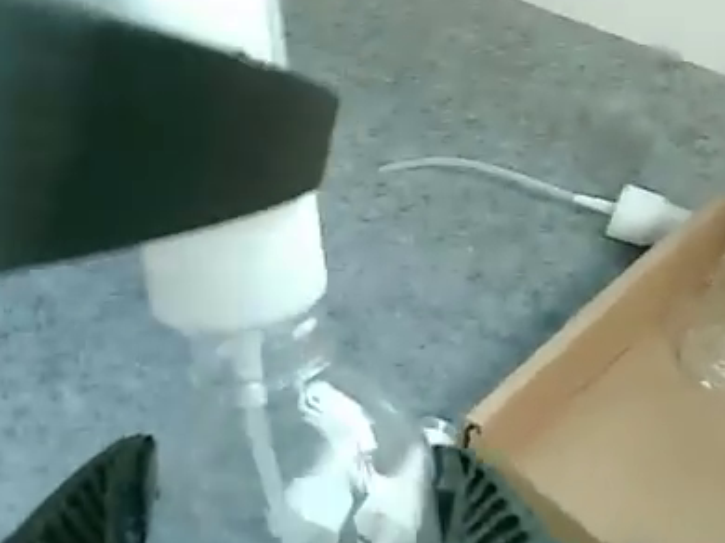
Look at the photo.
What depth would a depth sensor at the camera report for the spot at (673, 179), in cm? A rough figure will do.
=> 38
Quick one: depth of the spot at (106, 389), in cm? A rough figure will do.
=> 29
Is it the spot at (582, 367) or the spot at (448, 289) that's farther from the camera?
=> spot at (448, 289)
